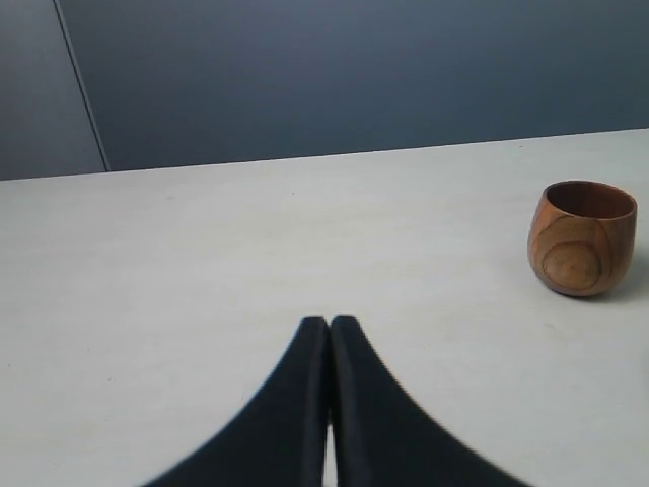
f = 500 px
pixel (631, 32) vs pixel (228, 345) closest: Pixel (228, 345)
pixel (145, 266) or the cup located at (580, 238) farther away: Pixel (145, 266)
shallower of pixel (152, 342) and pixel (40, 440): Pixel (40, 440)
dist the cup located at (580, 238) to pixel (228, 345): 27.3 cm
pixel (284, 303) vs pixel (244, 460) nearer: Pixel (244, 460)
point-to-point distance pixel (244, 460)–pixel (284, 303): 35.7 cm
